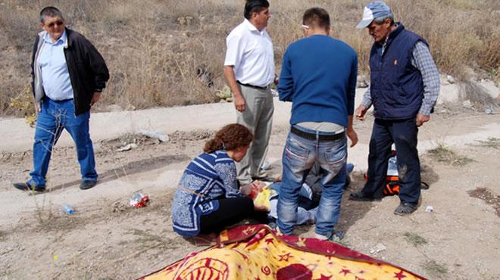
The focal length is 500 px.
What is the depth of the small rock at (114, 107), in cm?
846.9
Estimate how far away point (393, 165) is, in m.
5.29
